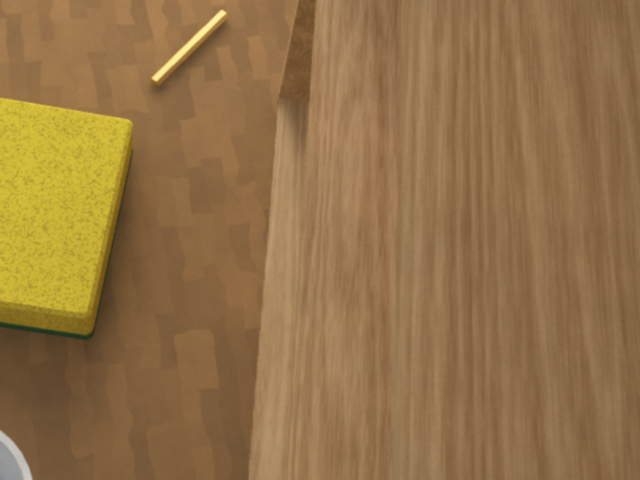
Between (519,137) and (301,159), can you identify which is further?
(301,159)

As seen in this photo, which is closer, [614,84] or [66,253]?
[614,84]

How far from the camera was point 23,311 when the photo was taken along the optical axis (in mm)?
519

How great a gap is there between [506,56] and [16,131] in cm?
39.2

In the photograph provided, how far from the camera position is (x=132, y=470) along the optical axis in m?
0.520

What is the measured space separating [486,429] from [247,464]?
1.192 feet

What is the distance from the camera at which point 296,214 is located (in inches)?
23.11

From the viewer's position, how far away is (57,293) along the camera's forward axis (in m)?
0.521

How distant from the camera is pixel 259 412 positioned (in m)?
0.535

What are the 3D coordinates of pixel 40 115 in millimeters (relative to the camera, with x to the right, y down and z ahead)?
(-145, -65, 563)

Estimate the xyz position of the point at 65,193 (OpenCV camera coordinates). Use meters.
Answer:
(-0.128, -0.023, 0.545)

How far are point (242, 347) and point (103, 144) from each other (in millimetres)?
127

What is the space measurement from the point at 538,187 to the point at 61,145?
396 mm

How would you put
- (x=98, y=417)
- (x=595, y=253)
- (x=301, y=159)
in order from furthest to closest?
(x=301, y=159)
(x=98, y=417)
(x=595, y=253)

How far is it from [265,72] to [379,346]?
29.9 cm

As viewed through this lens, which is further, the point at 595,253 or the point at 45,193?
the point at 45,193

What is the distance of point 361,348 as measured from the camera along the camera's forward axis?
0.370 meters

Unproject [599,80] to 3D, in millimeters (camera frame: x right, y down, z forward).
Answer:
(56, -32, 216)

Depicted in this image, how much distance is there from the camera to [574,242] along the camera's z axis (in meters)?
0.199

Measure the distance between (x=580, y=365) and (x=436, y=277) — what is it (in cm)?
2.9

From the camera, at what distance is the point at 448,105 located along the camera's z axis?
0.208 meters

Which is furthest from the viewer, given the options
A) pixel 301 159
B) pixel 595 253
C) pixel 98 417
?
pixel 301 159

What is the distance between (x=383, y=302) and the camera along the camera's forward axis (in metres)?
0.379
